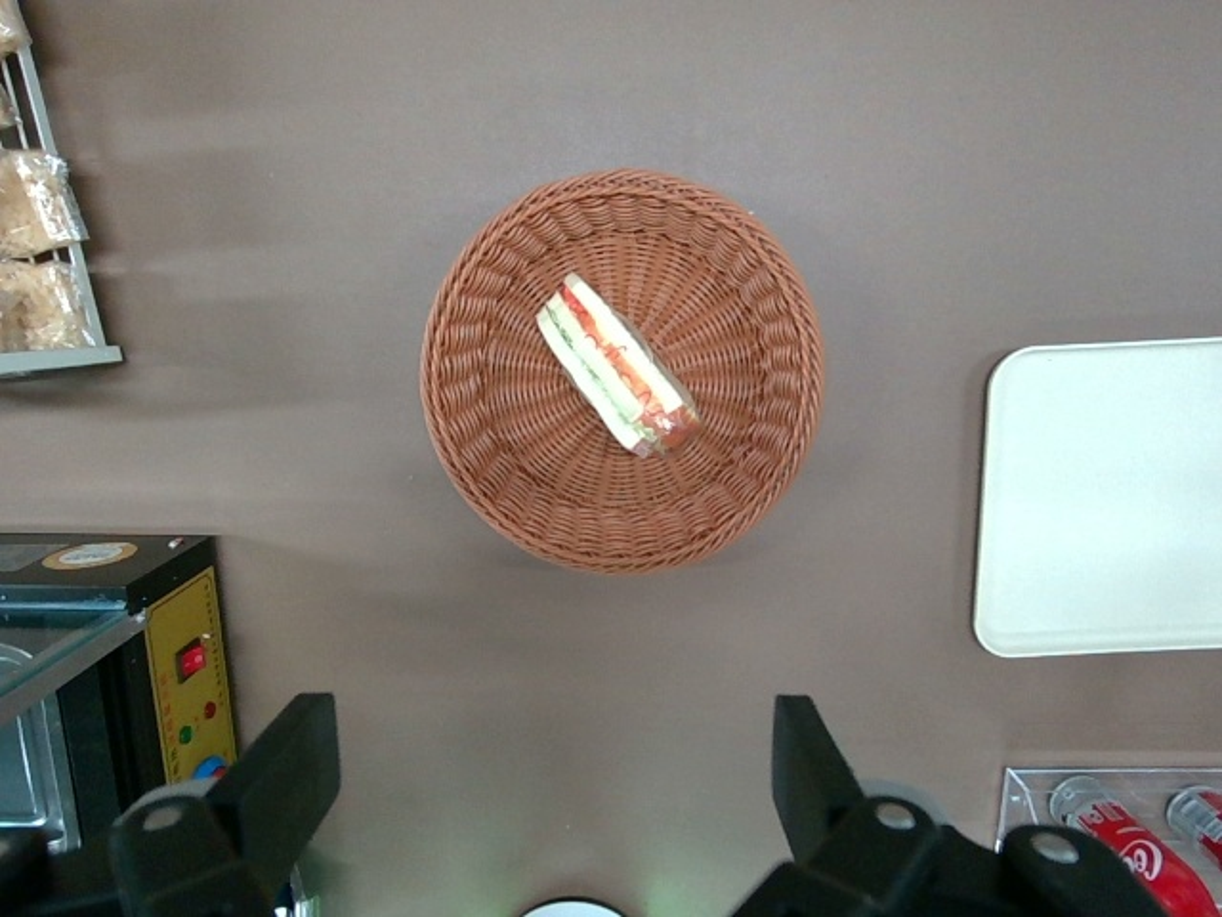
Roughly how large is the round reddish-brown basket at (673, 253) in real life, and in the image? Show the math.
Physical size ≈ 29.0 cm
Edge pixels: (622, 170), (622, 572)
Apparent size = 572 - 170 = 402 px
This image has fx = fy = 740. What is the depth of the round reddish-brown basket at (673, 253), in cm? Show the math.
Depth = focal length · physical size / apparent size = 740 · 29.0 / 402 = 53.4 cm
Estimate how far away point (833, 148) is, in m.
0.55
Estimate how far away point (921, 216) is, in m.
0.56
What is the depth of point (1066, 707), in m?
0.66
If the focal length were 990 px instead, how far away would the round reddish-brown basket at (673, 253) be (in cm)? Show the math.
Depth = focal length · physical size / apparent size = 990 · 29.0 / 402 = 71.4 cm
